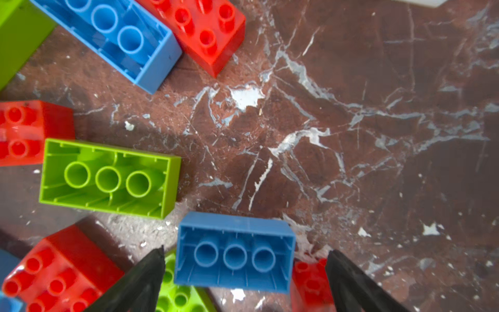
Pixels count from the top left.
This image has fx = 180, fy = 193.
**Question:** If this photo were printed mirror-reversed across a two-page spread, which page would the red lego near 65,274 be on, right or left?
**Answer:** Right.

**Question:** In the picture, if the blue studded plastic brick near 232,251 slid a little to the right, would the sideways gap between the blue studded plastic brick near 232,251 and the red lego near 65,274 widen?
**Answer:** Yes.

